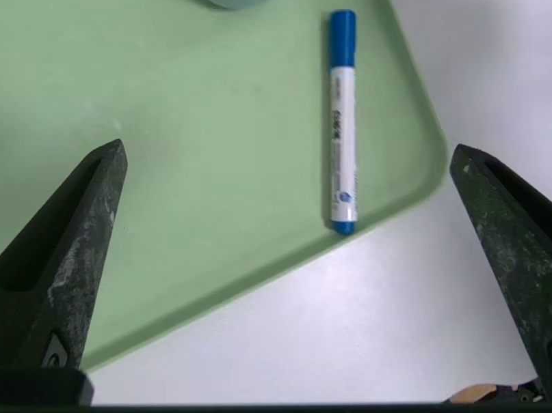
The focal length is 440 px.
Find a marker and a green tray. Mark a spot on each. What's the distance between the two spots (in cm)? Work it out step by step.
Marker: pixel (345, 178), depth ≈ 28.2 cm
Green tray: pixel (25, 43), depth ≈ 25.4 cm
Difference across the image ≈ 20.6 cm
Depth difference = 28.2 − 25.4 = 2.8 cm
Total distance = √(difference across the image² + depth difference²) = √(20.6² + 2.8²) = 20.8 cm
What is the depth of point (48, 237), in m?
0.09
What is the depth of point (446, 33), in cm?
32.2
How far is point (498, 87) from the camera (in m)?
0.33
